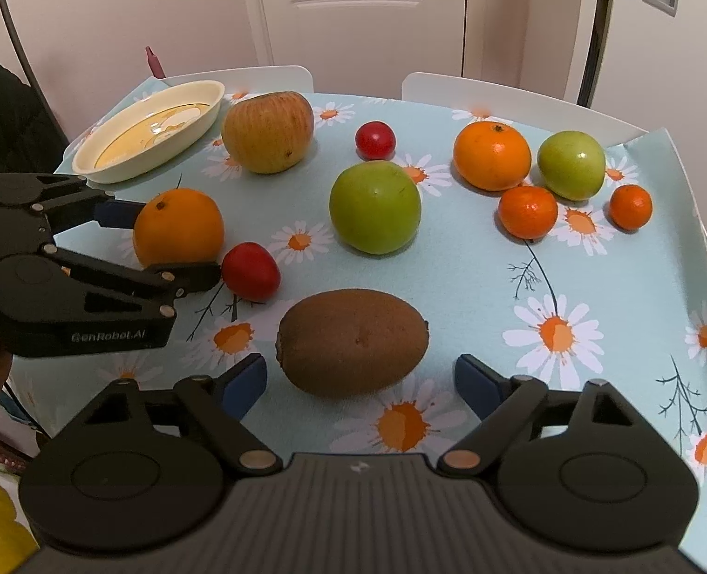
The estimated depth of the surface at (375, 186) from the camera is 18 centimetres.
The depth of the surface at (248, 293) is 18 centimetres.
The estimated distance from the surface at (127, 74) to the surface at (248, 293) is 101 centimetres.
The offset in depth of the surface at (127, 74) relative to the surface at (607, 165) is 45 centimetres.
Measured from the camera, the surface at (163, 46) is 77 centimetres away.
The depth of the surface at (330, 82) is 122 centimetres.
